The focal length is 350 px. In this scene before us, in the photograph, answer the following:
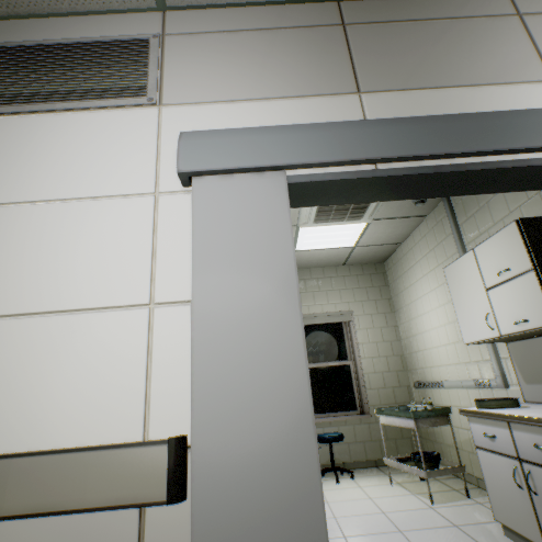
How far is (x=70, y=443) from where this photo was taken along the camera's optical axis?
1.24m

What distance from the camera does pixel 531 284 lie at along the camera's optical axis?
2.56 m

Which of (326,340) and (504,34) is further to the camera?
(326,340)

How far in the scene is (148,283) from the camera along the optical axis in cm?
141

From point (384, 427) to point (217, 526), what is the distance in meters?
5.47

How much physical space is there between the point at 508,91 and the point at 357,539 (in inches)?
141

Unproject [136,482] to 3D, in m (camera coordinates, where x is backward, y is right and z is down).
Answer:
(-1.16, -0.42, 0.66)

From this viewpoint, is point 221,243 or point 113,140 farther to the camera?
point 113,140

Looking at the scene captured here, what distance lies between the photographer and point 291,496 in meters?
1.12

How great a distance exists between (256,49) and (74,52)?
97 centimetres

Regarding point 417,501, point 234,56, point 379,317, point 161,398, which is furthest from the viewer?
point 379,317

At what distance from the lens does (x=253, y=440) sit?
45.9 inches

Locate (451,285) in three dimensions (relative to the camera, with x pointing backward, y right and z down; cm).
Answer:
(-364, 186, 14)

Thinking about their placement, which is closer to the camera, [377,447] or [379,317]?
[377,447]

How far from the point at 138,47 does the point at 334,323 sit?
555 cm

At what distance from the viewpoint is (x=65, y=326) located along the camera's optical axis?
136cm

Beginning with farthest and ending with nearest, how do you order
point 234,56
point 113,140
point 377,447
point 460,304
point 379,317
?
point 379,317 → point 377,447 → point 460,304 → point 234,56 → point 113,140

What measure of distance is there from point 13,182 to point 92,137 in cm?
40

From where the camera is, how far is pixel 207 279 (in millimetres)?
1325

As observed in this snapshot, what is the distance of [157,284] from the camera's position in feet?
4.61

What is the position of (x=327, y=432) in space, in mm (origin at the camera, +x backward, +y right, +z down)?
(-5456, 844, 2390)

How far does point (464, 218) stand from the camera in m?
3.98

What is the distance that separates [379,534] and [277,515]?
2846mm
